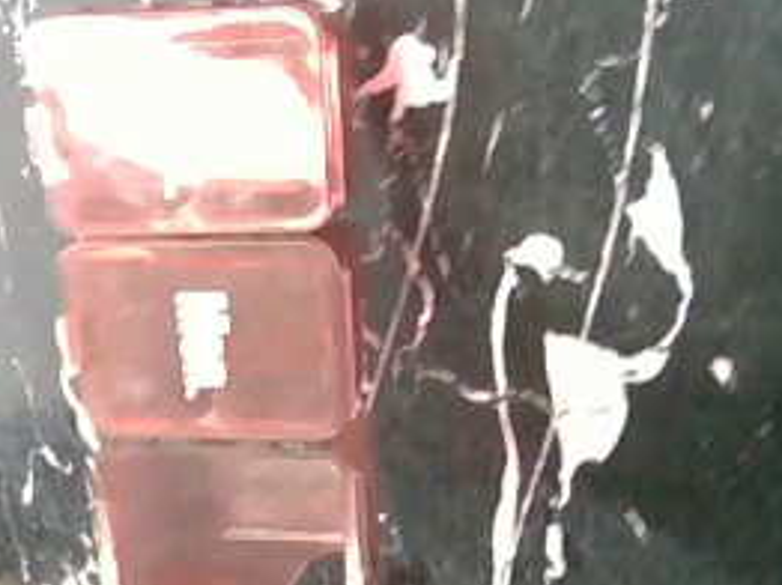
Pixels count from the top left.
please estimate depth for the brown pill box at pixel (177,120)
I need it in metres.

0.148 metres

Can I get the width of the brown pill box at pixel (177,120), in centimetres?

2.7 centimetres

